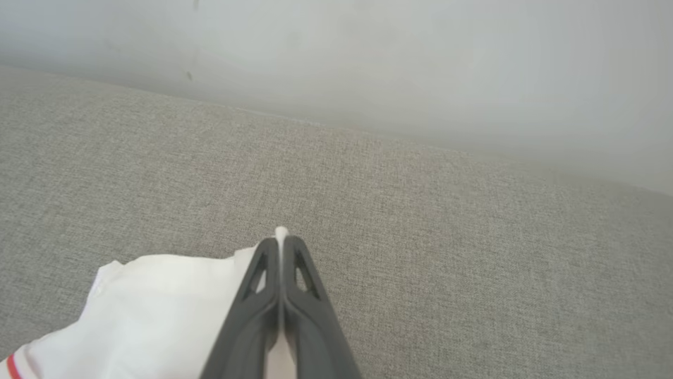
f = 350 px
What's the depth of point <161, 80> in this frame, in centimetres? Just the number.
40.1
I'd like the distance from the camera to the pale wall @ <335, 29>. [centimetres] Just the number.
32.8
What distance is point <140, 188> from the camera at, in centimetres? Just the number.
19.5
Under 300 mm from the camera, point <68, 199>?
yes
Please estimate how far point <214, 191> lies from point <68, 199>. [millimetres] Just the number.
84
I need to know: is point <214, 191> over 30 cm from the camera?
no
